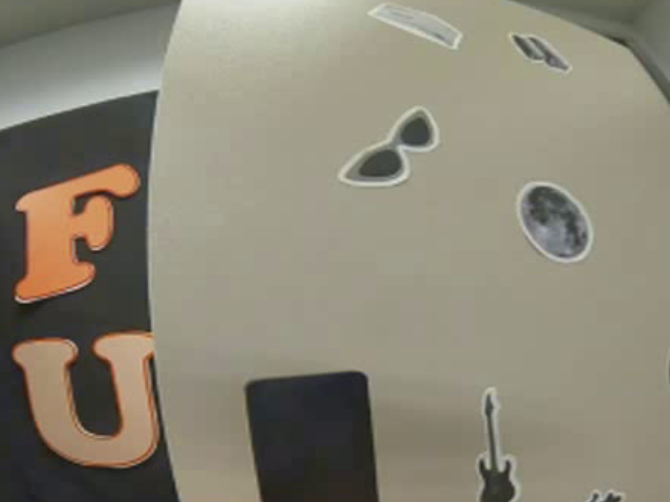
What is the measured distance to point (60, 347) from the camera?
803mm

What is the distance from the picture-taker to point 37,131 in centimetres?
95.3

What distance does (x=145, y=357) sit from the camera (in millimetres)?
805

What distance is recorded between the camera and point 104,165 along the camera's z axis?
93.3cm

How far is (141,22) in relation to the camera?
185.4 centimetres

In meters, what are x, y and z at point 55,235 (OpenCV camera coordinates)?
(-0.557, -0.061, 0.868)

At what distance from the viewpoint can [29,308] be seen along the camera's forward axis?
82.2 centimetres

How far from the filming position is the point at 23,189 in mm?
898

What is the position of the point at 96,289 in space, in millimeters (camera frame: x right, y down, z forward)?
(-450, 64, 843)

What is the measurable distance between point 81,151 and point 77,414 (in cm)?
62.1

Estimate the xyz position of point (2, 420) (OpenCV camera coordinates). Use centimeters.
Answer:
(-66.3, 33.9, 73.8)

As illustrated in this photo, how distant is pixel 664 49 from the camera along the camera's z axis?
1.90 metres

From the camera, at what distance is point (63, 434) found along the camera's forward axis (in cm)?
75.7

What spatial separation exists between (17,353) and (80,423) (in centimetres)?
21.0
